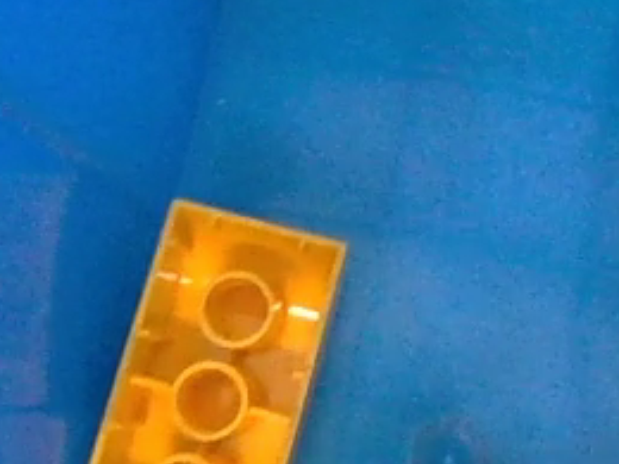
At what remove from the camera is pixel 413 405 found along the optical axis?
0.183 m

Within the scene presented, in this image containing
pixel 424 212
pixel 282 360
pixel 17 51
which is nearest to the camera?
pixel 17 51

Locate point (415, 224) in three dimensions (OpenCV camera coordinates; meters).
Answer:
(0.022, -0.001, 0.189)

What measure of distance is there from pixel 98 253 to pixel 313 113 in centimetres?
6.0

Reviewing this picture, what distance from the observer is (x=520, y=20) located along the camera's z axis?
0.192 meters

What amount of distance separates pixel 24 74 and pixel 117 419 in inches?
2.59

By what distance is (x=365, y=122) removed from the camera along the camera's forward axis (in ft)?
0.634

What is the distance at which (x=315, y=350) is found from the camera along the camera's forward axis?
16.5cm

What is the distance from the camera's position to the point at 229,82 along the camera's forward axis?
0.647 ft

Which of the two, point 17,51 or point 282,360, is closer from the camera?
point 17,51

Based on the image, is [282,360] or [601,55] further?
[601,55]

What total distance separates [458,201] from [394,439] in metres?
0.049

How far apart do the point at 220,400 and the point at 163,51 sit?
2.43 inches

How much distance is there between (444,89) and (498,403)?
6.6 centimetres

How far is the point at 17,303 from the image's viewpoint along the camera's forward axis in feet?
0.422

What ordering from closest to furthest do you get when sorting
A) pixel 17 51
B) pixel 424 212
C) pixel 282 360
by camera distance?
pixel 17 51 < pixel 282 360 < pixel 424 212

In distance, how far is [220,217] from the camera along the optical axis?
6.57 inches

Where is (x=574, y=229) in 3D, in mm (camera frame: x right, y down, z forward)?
(55, 0, 186)

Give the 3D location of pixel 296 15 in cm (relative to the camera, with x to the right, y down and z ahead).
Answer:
(-0.2, -4.6, 19.7)

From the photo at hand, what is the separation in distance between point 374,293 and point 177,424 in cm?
4.8

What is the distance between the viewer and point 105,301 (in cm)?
16.0

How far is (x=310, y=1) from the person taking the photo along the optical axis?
0.646 ft

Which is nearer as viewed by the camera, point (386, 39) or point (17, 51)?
point (17, 51)
